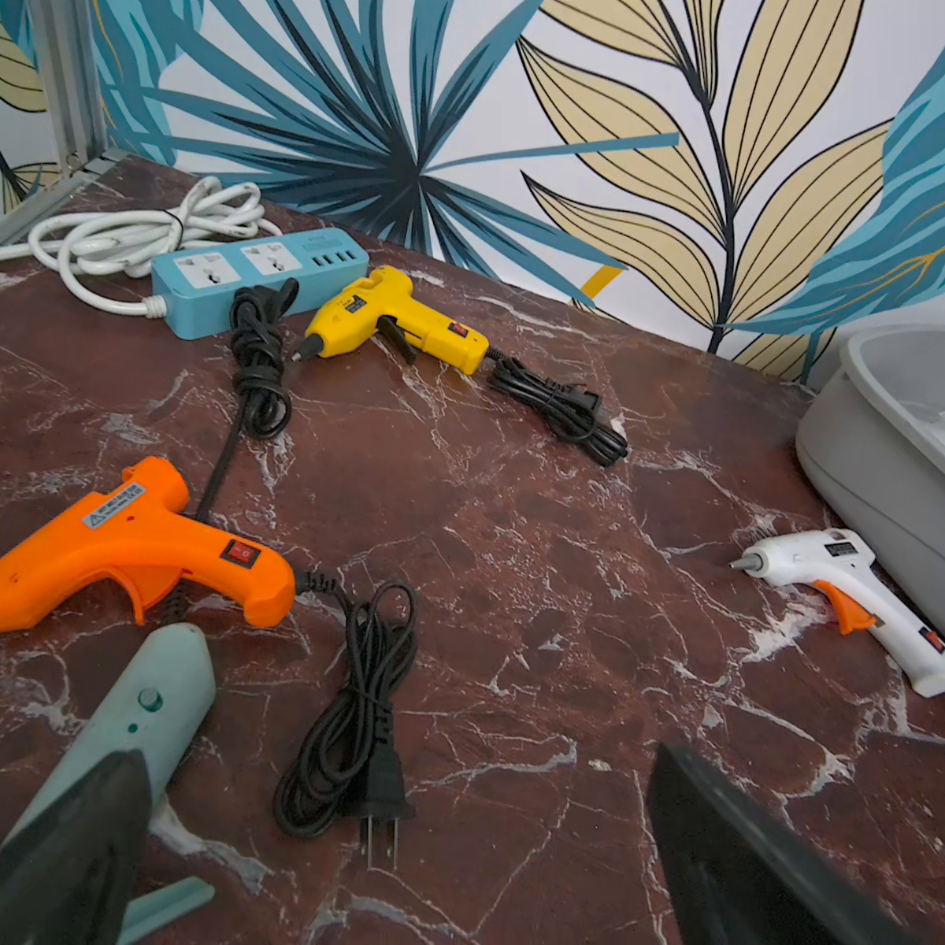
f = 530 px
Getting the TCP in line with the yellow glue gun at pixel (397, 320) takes 0 millimetres to the left and 1 millimetre up.
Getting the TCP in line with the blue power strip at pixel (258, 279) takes 96 millimetres to the left and 32 millimetres up.
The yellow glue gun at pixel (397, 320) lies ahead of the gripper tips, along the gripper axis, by 344 millimetres.
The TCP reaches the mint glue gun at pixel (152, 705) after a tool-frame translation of 92 millimetres to the left, 75 millimetres down and 77 millimetres forward.
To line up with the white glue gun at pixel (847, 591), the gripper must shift right.
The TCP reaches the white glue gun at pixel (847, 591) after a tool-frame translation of 300 millimetres to the right, 139 millimetres down and 218 millimetres forward.
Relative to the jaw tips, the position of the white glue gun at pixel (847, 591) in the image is higher.
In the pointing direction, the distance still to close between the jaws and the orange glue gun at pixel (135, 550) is 131 millimetres.
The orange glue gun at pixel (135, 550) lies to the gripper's left.
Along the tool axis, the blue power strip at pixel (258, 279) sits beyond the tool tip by 321 millimetres.
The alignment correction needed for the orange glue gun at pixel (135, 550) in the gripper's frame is 115 millimetres to the left and 47 millimetres down.
